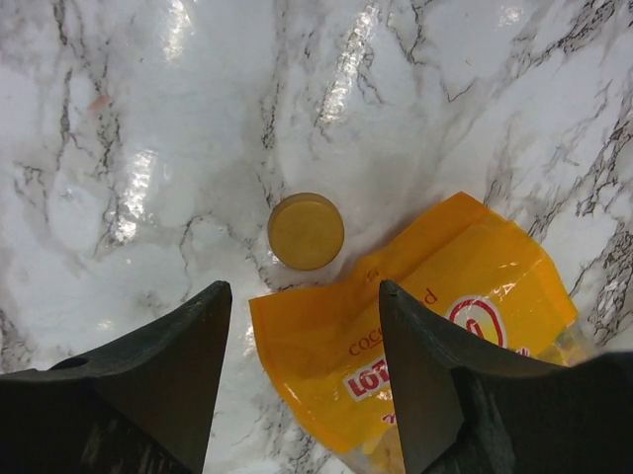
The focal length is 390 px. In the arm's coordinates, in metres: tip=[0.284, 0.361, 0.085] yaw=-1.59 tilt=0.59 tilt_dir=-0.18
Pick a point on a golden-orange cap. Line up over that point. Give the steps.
Golden-orange cap: at (305, 232)
Where the gripper would land: (295, 247)
Error right in the picture ≈ 0.005 m
Error up in the picture ≈ 0.008 m
Picture right, in the arm's axes = (cos(yaw), sin(yaw)) = (cos(-1.59), sin(-1.59)) = (-0.019, -1.000)
Picture up, in the arm's axes = (-sin(yaw), cos(yaw)) = (1.000, -0.019)
Move = error right × picture right + error up × picture up = 0.005 × (-0.019, -1.000) + 0.008 × (1.000, -0.019) = (0.008, -0.005) m
Target = tip + move = (0.284, 0.361) + (0.008, -0.005) = (0.292, 0.356) m
Distance to move = √(0.008² + (-0.005)²) = 0.009 m
Lined up before the move (within 0.02 m)? 0.009 < 0.02, so yes
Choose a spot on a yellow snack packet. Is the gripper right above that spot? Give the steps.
Yellow snack packet: at (445, 297)
Where the gripper would land: (295, 247)
Error right in the picture ≈ 0.058 m
Error up in the picture ≈ -0.007 m
Picture right, in the arm's axes = (cos(yaw), sin(yaw)) = (cos(-1.59), sin(-1.59)) = (-0.019, -1.000)
Picture up, in the arm's axes = (-sin(yaw), cos(yaw)) = (1.000, -0.019)
Move = error right × picture right + error up × picture up = 0.058 × (-0.019, -1.000) + (-0.007) × (1.000, -0.019) = (-0.008, -0.058) m
Target = tip + move = (0.284, 0.361) + (-0.008, -0.058) = (0.276, 0.303) m
Distance to move = √((-0.008)² + (-0.058)²) = 0.059 m
Lined up (within 0.02 m)? 0.059 ≥ 0.02, so no
